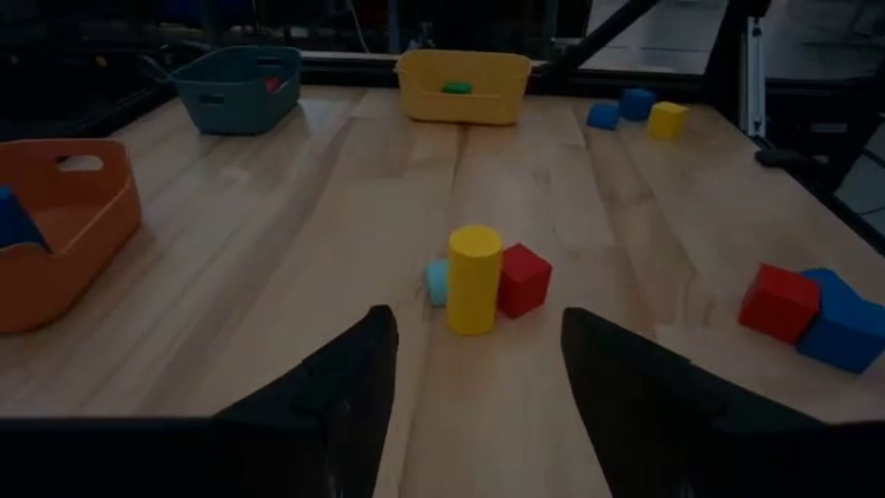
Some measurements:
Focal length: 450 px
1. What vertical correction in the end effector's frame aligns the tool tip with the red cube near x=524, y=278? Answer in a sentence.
In the end effector's frame, the vertical correction needed to align with the red cube near x=524, y=278 is 4.6 cm down.
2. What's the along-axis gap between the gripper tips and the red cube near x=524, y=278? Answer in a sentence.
It's 14.2 cm.
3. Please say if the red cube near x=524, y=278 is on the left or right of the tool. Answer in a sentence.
I'd say right.
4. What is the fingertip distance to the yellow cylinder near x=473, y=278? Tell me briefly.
About 12.7 cm.
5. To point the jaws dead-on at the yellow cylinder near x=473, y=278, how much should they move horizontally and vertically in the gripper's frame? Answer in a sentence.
The gripper should go 0.4 cm right and 3.8 cm down.
